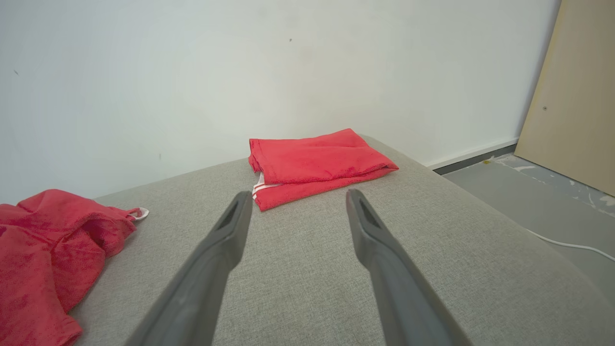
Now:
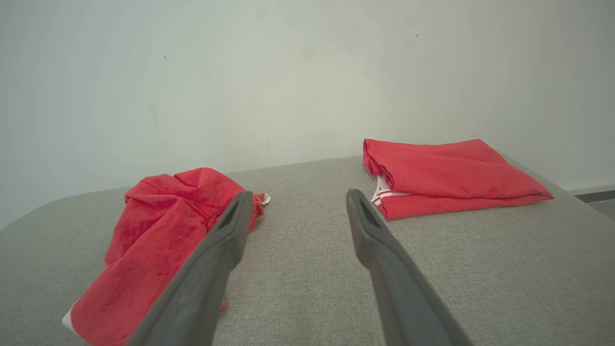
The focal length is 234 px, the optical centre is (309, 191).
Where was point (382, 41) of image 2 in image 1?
[258, 45]
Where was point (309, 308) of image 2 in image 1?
hidden
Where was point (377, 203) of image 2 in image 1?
[254, 197]
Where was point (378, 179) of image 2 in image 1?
[260, 174]
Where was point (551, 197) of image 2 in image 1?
[396, 168]
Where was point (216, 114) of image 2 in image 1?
[92, 131]
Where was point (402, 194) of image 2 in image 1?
[275, 185]
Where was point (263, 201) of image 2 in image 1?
[139, 215]
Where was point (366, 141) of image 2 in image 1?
[251, 141]
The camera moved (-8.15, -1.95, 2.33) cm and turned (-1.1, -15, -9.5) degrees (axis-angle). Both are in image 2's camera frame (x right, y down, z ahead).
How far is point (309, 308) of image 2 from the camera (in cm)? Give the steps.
Match in image 1: hidden, so can't triangulate
Depth ~ 21.7 cm
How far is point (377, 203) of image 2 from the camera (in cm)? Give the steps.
Match in image 1: (254, 197)
Lens distortion: small
Corrected for the turn = (254, 197) rotated by (1.1, 15, 9.5) degrees = (316, 188)
Shift in x = 316 - 377 = -61 px
Pixels from centre = 316 - 309 = 7 px
Depth = (focal length * move right - pixels from centre * move ahead) / shift = (234 * (-8.15) - 7 * 2.33) / (-61) = (-1907.1 - 16.31) / (-61) = -1923.41 / (-61) = 31.5 cm
